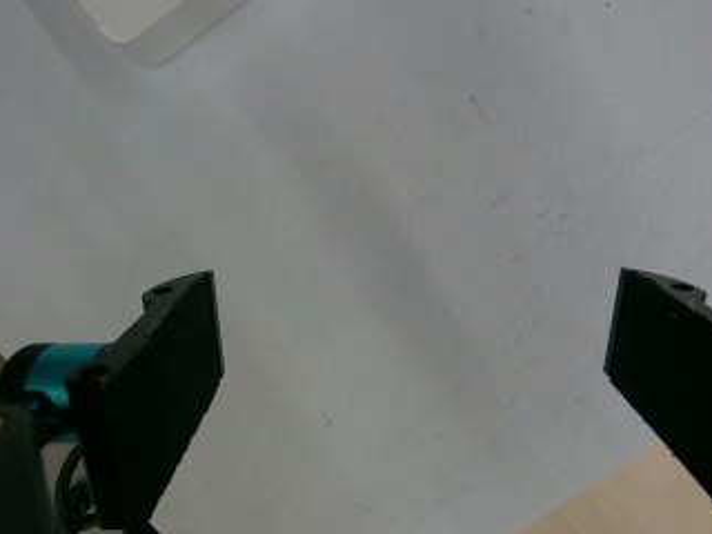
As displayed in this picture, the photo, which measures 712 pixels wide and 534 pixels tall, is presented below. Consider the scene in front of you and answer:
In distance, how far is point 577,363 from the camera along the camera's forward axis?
22.2cm

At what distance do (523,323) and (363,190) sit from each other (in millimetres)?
94

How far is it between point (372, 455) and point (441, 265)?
95 mm

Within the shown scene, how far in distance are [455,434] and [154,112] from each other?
0.196 meters

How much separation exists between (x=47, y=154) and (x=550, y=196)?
21.7 cm

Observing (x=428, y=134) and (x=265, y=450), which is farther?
(x=265, y=450)

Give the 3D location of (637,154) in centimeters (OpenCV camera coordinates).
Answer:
(12.3, -4.9, 20.8)

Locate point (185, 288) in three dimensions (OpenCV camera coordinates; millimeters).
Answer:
(-32, 4, 90)

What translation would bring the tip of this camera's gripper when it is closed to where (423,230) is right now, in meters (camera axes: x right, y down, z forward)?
(0.020, -0.022, 0.100)

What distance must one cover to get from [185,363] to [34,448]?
3.1 cm

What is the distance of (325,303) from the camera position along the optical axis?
21.7 cm

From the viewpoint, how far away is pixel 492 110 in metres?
0.205

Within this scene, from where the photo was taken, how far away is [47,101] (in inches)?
7.98

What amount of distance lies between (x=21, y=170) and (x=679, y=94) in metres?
0.284

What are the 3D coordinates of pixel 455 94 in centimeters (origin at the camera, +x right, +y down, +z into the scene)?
(4.2, -7.3, 20.4)

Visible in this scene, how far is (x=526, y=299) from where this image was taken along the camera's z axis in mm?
217

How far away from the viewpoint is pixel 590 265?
0.215 meters

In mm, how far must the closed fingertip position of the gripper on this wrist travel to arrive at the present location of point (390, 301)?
105

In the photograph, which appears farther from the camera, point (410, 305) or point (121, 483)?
point (410, 305)

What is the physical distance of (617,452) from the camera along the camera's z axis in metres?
0.229

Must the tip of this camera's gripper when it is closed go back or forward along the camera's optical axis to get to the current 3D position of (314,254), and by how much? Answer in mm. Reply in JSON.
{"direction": "forward", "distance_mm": 101}

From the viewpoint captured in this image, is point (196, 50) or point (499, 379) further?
point (499, 379)

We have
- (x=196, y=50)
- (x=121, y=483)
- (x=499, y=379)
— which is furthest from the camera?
(x=499, y=379)

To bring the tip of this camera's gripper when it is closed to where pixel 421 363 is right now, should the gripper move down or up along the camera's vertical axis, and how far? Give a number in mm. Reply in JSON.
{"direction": "down", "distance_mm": 38}

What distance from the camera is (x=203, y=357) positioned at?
95mm

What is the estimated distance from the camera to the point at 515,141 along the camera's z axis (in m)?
0.207

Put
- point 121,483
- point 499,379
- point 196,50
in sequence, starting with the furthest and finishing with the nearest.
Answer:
point 499,379 → point 196,50 → point 121,483
